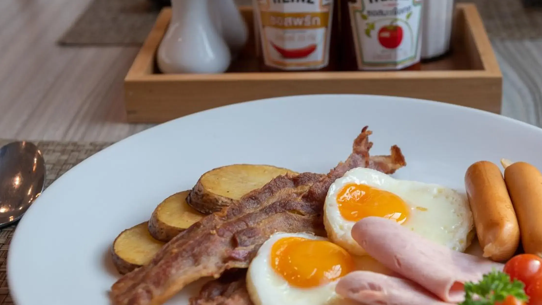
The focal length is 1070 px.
(1) How far does the fried egg near (312, 292) lie from the point of view of this shot?
Solution: 19.9 inches
(2) How far does the spot at (129, 25) lie from the point of view of this shot?
Solution: 34.4 inches
(3) How far does the sliced ham roll near (421, 257) lie from the point of view of this shot?
Solution: 19.8 inches
(4) How far does the spot at (243, 286) lie from the point of view of this shot?
Solution: 20.2 inches
(5) How far does the potato slice near (230, 184) lie from the point of view of this shot?
Solution: 22.6 inches
(6) How far does the wooden condiment caddy lie from the point of view of this shot?
Solution: 27.5 inches
(7) Does the gap between the lens and the spot at (534, 84) exceed 20 inches? Return a boolean.
Solution: true
